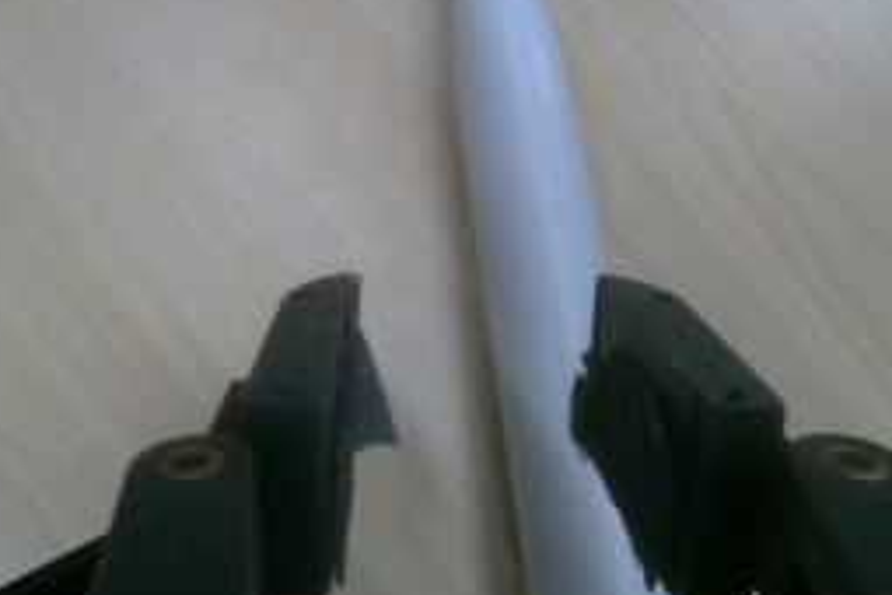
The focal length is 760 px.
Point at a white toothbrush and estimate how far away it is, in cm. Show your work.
Position in the image: (529, 253)
Opposite edges: (485, 290), (603, 271)
Span in pixels = √((603 − 485)² + (290 − 271)²) = 120 px
Real span ≈ 2.5 cm
Depth = focal length × real span ÷ span in pixels = 760 × 2.5 ÷ 120 = 15.8 cm
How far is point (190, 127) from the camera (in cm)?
16.6
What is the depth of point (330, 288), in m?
0.098
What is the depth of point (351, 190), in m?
0.169
